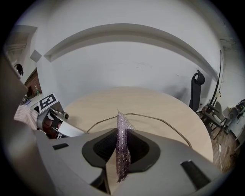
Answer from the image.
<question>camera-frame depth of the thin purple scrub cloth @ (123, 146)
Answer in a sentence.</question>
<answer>The camera is 89 mm from the thin purple scrub cloth @ (123, 146).</answer>
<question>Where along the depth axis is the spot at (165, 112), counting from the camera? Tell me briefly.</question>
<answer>Approximately 298 mm.</answer>
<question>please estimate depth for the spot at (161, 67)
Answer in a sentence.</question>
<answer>The spot at (161, 67) sits about 666 mm away.</answer>
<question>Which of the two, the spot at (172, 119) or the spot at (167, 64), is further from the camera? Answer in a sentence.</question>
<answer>The more distant is the spot at (167, 64).</answer>
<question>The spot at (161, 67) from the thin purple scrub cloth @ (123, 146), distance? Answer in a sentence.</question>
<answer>I'd say 944 mm.</answer>
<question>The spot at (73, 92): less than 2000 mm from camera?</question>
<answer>Yes.</answer>
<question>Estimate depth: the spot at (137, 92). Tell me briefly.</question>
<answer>601 mm or so.</answer>
